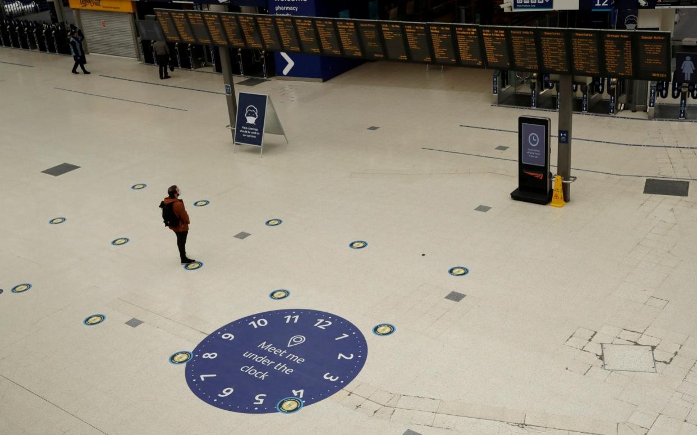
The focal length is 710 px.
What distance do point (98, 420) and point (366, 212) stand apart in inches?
216

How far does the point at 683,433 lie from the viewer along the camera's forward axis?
6391 millimetres

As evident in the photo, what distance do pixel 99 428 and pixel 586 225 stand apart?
710 cm

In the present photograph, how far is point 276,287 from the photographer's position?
31.0ft

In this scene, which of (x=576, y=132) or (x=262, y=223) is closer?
(x=262, y=223)

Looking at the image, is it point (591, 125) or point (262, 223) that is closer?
point (262, 223)

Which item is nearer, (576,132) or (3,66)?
(576,132)

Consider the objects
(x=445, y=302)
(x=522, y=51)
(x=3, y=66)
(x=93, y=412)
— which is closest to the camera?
(x=93, y=412)

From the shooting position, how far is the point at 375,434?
6734 millimetres

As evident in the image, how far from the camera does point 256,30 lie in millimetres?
13805

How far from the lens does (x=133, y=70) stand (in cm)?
2283

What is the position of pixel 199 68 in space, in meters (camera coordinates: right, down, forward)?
(-4.71, -4.73, 22.58)

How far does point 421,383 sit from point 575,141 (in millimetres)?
7885

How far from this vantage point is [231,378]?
7.74m

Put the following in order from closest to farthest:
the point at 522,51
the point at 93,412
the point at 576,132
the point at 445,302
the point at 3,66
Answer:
the point at 93,412, the point at 445,302, the point at 522,51, the point at 576,132, the point at 3,66

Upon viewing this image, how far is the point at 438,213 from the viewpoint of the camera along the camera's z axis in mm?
11188

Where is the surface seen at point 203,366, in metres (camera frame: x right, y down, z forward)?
(-1.62, 1.66, 7.96)

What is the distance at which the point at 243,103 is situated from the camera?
47.2ft

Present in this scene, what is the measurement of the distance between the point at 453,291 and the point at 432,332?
3.19 ft

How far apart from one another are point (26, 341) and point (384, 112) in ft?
32.3

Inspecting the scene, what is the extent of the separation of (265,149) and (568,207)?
6.44 m

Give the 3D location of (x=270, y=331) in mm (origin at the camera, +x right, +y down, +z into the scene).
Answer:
(-927, 1356, 8516)

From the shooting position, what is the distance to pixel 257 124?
14.3 metres
